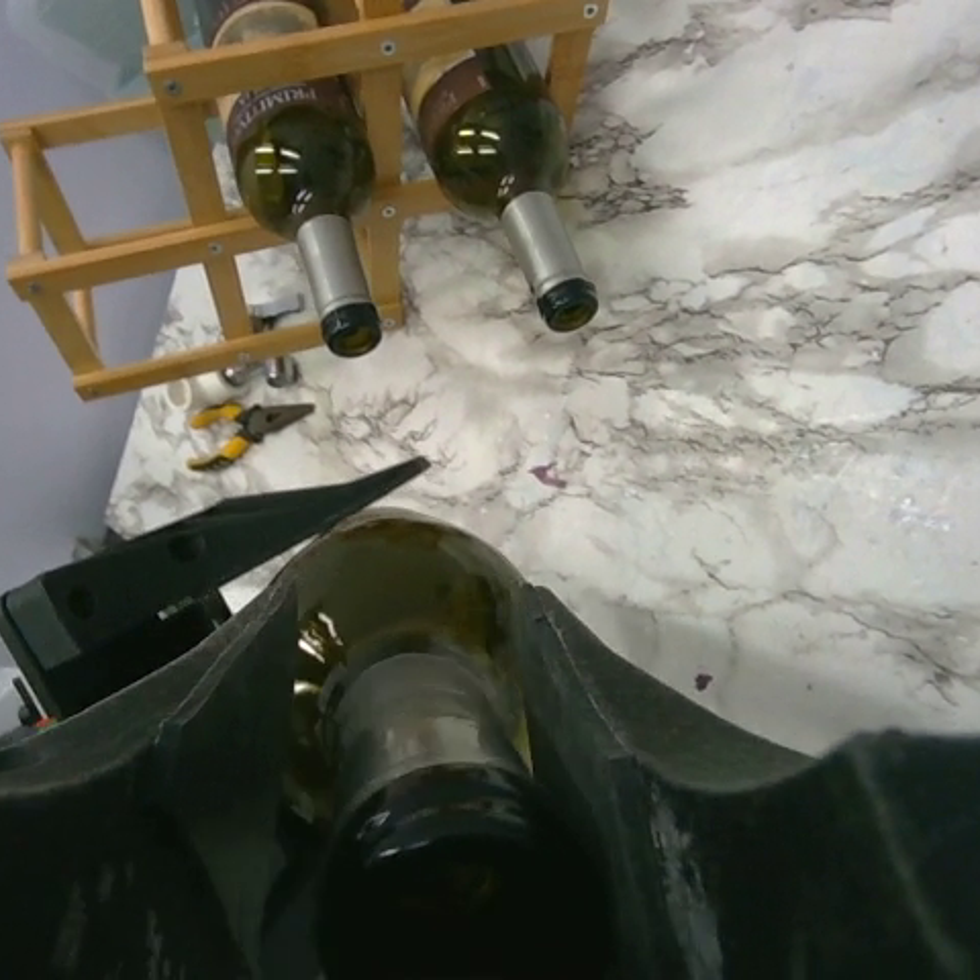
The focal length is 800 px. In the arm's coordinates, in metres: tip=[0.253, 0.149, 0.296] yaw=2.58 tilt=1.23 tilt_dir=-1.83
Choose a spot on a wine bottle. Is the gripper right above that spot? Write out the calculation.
Wine bottle: at (458, 876)
Spot straight below the gripper: (452, 605)
Gap right in the picture ≈ 0.043 m
Gap up in the picture ≈ -0.037 m
Picture right, in the arm's axes = (cos(yaw), sin(yaw)) = (cos(2.58), sin(2.58)) = (-0.846, 0.533)
Picture up, in the arm's axes = (-sin(yaw), cos(yaw)) = (-0.533, -0.846)
Move = gap right × picture right + gap up × picture up = 0.043 × (-0.846, 0.533) + (-0.037) × (-0.533, -0.846) = (-0.017, 0.054) m
Goal = tip + move = (0.253, 0.149) + (-0.017, 0.054) = (0.236, 0.203) m
Length of the move = √((-0.017)² + 0.054²) = 0.057 m
Lined up (within 0.02 m)? 0.057 ≥ 0.02, so no
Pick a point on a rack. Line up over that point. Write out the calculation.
Rack: at (366, 41)
Spot straight below the gripper: (452, 605)
Gap right in the picture ≈ -0.128 m
Gap up in the picture ≈ 0.284 m
Picture right, in the arm's axes = (cos(yaw), sin(yaw)) = (cos(2.58), sin(2.58)) = (-0.846, 0.533)
Picture up, in the arm's axes = (-sin(yaw), cos(yaw)) = (-0.533, -0.846)
Move = gap right × picture right + gap up × picture up = -0.128 × (-0.846, 0.533) + 0.284 × (-0.533, -0.846) = (-0.043, -0.308) m
Goal = tip + move = (0.253, 0.149) + (-0.043, -0.308) = (0.210, -0.159) m
Length of the move = √((-0.043)² + (-0.308)²) = 0.311 m
Lined up already (within 0.02 m)? 0.311 ≥ 0.02, so no
